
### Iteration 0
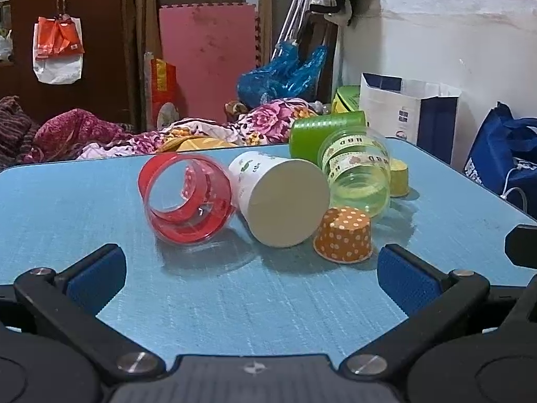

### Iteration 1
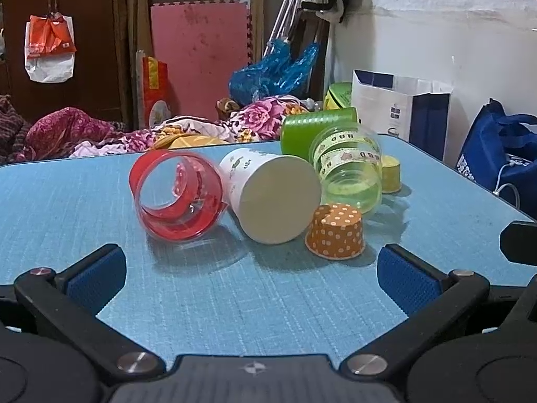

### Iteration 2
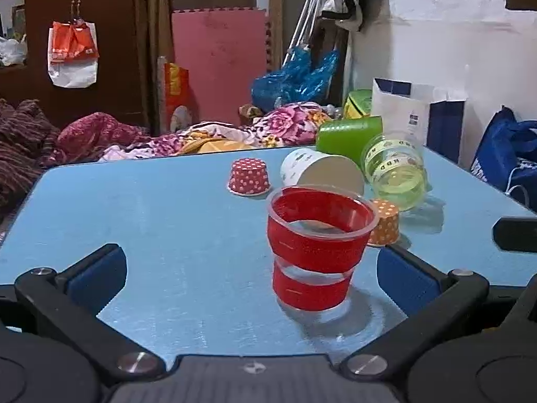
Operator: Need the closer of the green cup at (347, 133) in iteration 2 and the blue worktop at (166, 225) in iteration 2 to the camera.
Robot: the blue worktop
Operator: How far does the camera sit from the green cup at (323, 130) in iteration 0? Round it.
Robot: approx. 42 cm
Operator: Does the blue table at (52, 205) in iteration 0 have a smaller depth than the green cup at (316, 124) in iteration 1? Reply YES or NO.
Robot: YES
